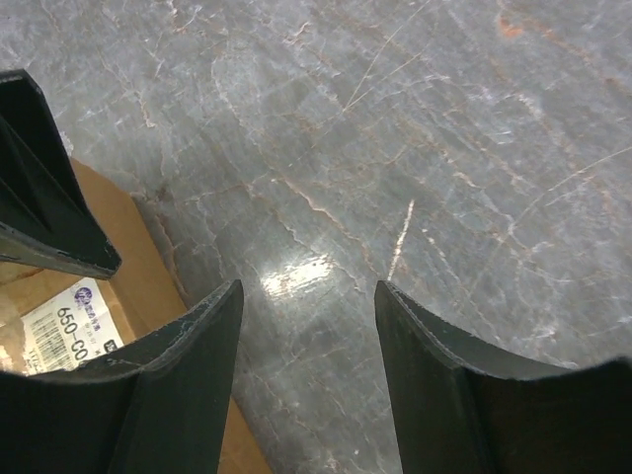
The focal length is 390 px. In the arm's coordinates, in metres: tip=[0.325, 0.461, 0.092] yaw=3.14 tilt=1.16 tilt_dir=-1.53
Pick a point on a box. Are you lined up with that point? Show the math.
Box: at (141, 296)
Where the gripper would land, going straight down: (325, 312)
Error right in the image ≈ -0.085 m
Error up in the image ≈ 0.004 m
Image right, in the arm's axes = (cos(yaw), sin(yaw)) = (cos(3.14), sin(3.14)) = (-1.000, 0.002)
Image up, in the arm's axes = (-sin(yaw), cos(yaw)) = (-0.002, -1.000)
Move = error right × image right + error up × image up = -0.085 × (-1.000, 0.002) + 0.004 × (-0.002, -1.000) = (0.085, -0.004) m
Target = tip + move = (0.325, 0.461) + (0.085, -0.004) = (0.410, 0.457) m
Distance to move = √(0.085² + (-0.004)²) = 0.085 m
Lined up (within 0.02 m)? 0.085 ≥ 0.02, so no
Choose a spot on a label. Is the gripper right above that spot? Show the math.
Label: at (71, 330)
Where the gripper would land, going straight down: (325, 312)
Error right in the image ≈ -0.103 m
Error up in the image ≈ -0.012 m
Image right, in the arm's axes = (cos(yaw), sin(yaw)) = (cos(3.14), sin(3.14)) = (-1.000, 0.002)
Image up, in the arm's axes = (-sin(yaw), cos(yaw)) = (-0.002, -1.000)
Move = error right × image right + error up × image up = -0.103 × (-1.000, 0.002) + (-0.012) × (-0.002, -1.000) = (0.103, 0.012) m
Target = tip + move = (0.325, 0.461) + (0.103, 0.012) = (0.428, 0.473) m
Distance to move = √(0.103² + 0.012²) = 0.104 m
Lined up (within 0.02 m)? 0.104 ≥ 0.02, so no
